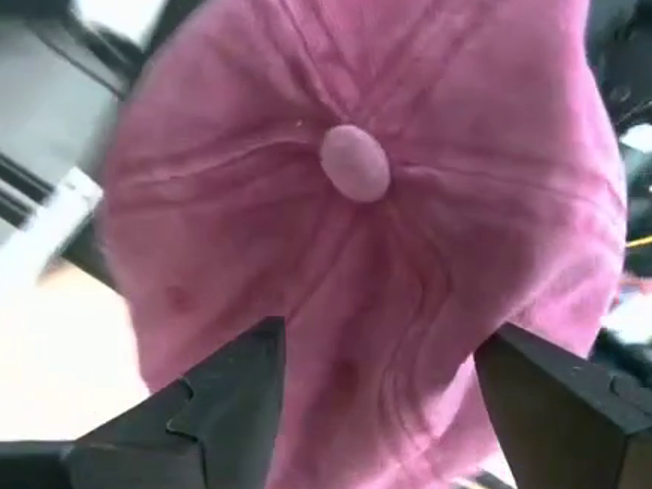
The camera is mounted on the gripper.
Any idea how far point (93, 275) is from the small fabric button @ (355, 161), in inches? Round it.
21 inches
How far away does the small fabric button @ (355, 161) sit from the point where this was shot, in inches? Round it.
4 inches
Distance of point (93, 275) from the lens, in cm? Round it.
56 centimetres
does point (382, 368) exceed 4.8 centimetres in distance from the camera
yes
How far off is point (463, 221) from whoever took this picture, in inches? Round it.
4 inches
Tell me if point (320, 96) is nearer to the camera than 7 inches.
yes
